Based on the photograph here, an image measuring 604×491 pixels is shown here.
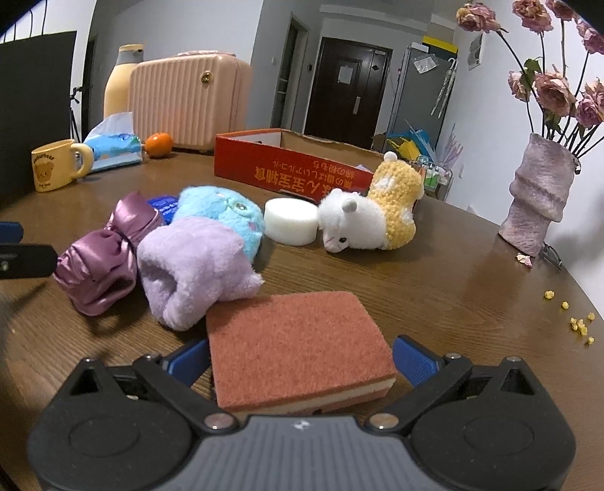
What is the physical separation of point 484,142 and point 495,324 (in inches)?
60.28

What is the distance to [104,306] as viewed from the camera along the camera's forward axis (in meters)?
0.164

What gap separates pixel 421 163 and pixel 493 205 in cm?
110.0

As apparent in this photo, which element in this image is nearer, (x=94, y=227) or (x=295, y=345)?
(x=295, y=345)

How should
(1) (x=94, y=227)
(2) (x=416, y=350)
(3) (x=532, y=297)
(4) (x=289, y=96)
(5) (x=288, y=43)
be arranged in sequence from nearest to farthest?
1. (2) (x=416, y=350)
2. (1) (x=94, y=227)
3. (3) (x=532, y=297)
4. (5) (x=288, y=43)
5. (4) (x=289, y=96)

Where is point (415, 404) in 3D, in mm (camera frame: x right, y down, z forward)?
(29, 34, 62)

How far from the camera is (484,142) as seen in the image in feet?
4.033

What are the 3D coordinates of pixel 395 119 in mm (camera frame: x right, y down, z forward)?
(965, -1603, 2515)

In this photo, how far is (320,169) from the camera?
366 mm

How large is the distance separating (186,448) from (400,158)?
9.468 ft

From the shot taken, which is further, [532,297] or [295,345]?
[532,297]

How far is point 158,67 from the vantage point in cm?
46.0

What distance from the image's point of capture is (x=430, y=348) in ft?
0.662

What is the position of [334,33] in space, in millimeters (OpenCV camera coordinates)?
(517, -3966, 3384)

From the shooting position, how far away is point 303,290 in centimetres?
23.5

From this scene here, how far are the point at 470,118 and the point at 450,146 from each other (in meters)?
0.453

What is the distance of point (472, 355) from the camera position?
0.655 feet

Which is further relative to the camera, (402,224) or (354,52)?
(354,52)

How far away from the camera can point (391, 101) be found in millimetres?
3839

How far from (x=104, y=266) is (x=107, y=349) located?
5.4 cm

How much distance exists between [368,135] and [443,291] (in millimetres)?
4733

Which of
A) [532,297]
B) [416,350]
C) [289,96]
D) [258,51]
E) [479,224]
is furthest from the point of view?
[289,96]

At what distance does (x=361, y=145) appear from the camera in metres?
4.405
